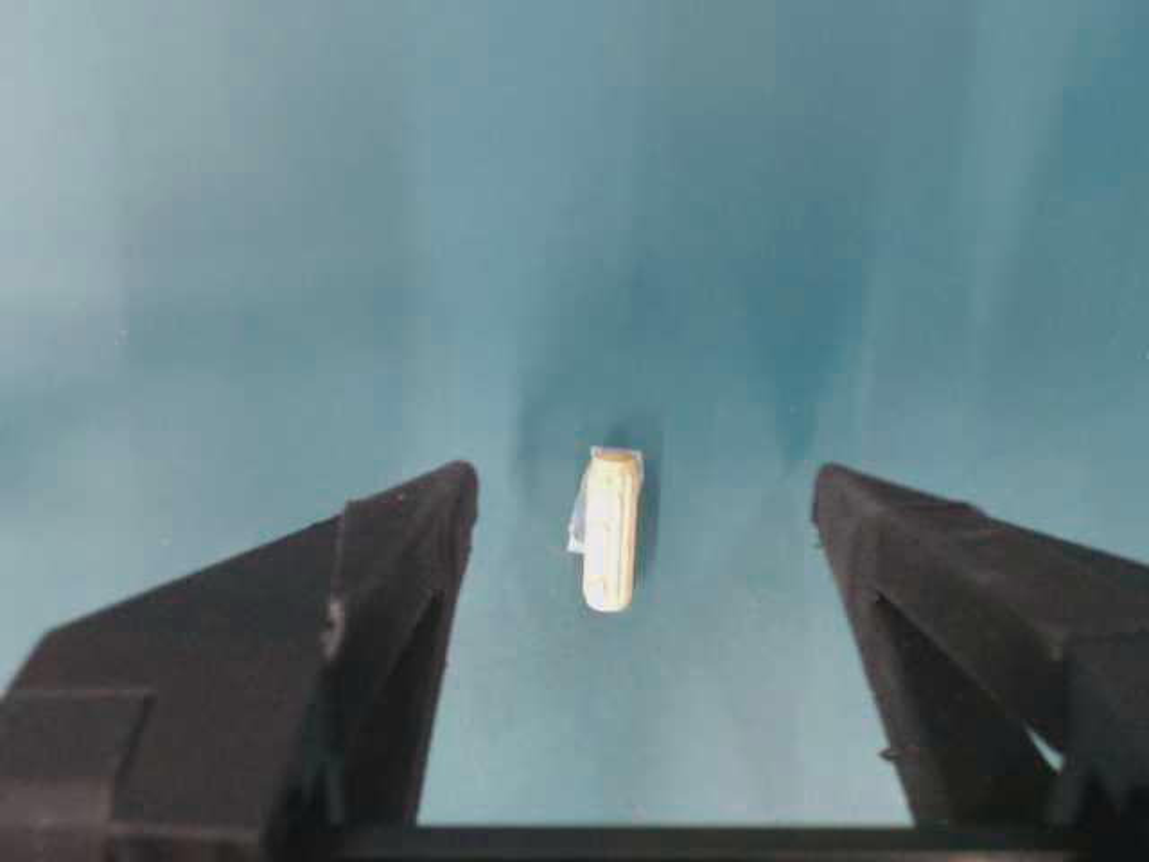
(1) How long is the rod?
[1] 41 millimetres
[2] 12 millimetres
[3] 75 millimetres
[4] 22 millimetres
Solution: 4
